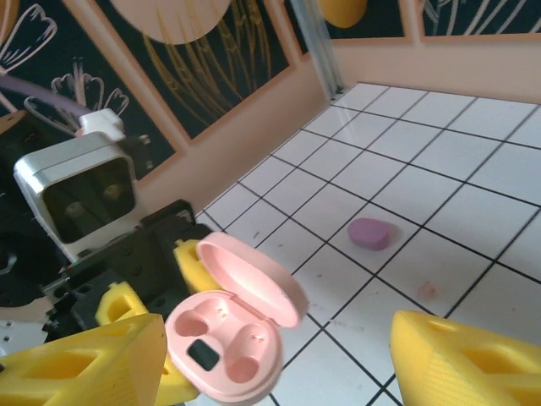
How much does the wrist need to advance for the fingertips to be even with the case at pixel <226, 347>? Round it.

Approximately 3 cm.

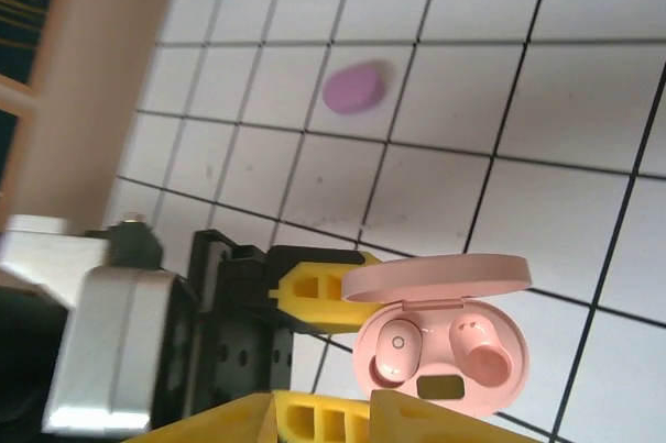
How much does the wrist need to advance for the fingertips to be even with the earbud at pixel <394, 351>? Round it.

Approximately 5 cm.

